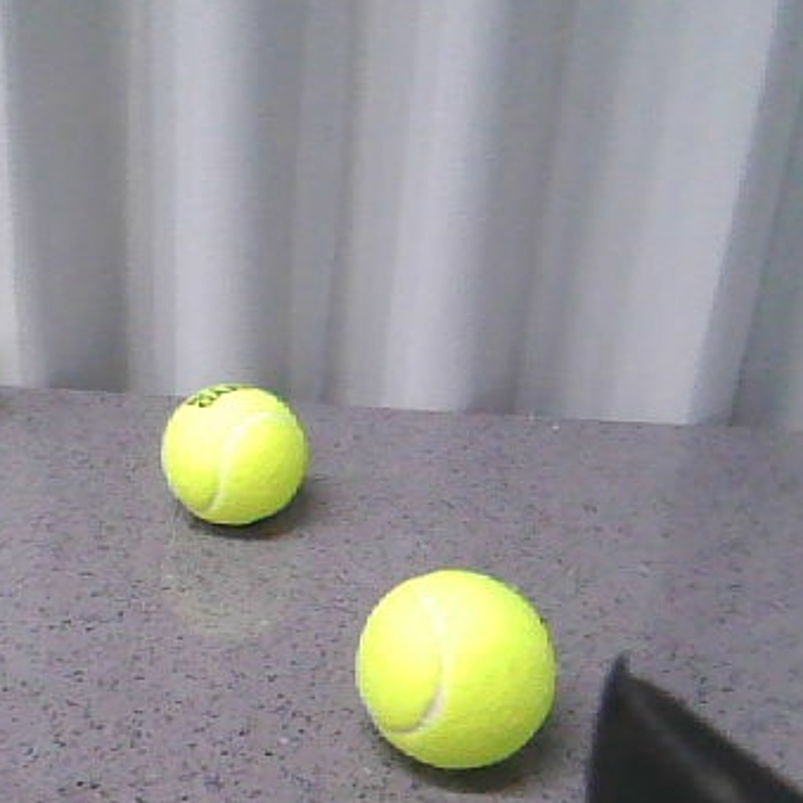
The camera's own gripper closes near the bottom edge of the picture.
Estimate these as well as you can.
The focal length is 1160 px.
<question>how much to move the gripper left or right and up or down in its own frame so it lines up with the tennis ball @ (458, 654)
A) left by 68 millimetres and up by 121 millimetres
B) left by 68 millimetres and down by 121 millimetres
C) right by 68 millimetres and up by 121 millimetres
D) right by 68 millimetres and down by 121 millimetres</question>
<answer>D</answer>
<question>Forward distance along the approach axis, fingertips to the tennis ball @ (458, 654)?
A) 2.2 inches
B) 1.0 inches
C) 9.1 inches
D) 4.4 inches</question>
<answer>C</answer>
